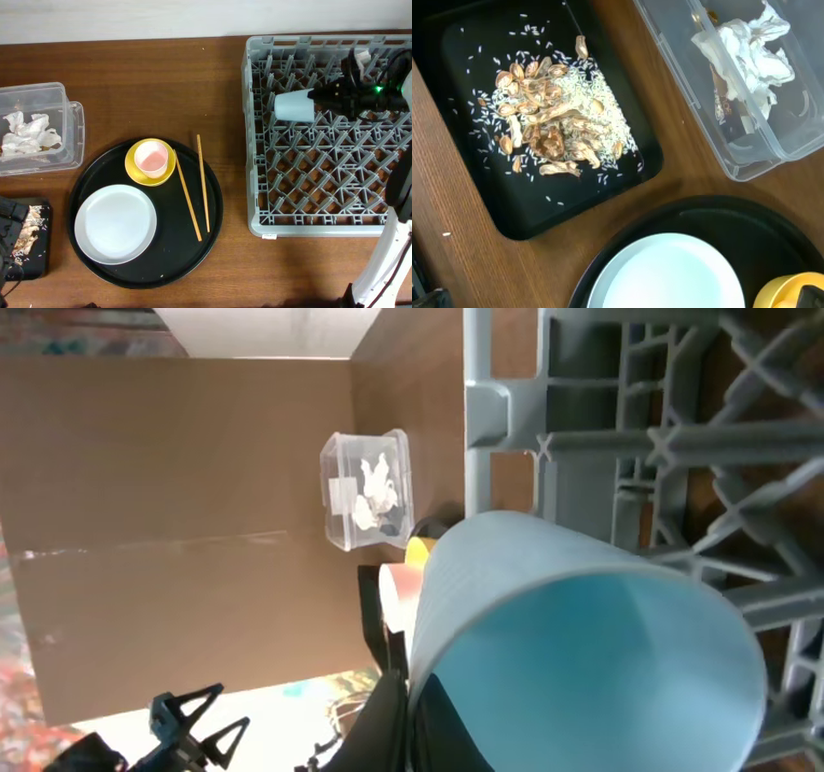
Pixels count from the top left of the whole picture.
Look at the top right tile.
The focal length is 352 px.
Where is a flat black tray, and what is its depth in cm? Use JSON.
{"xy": [444, 52], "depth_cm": 36.7}
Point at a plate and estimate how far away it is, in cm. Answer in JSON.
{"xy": [666, 304], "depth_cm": 40.0}
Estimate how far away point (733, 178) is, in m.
0.440
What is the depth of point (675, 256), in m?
0.407
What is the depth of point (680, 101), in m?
0.436
